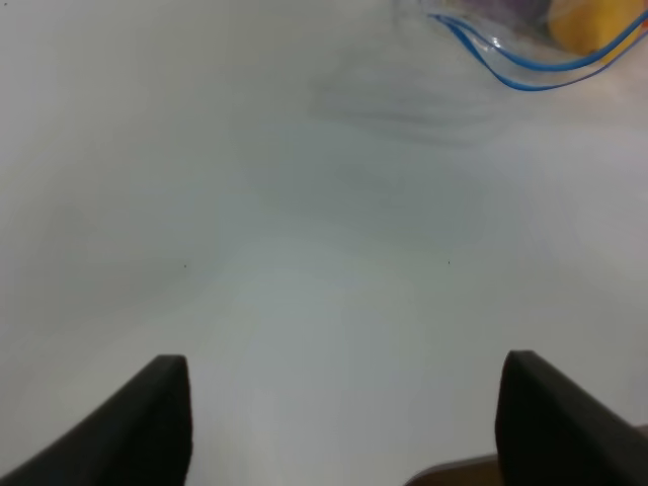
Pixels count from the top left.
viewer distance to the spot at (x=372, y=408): 14.3 inches
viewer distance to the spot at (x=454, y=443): 13.9 inches
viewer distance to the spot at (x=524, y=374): 4.3 inches
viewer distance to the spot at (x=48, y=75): 19.4 inches
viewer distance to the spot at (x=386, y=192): 17.8 inches
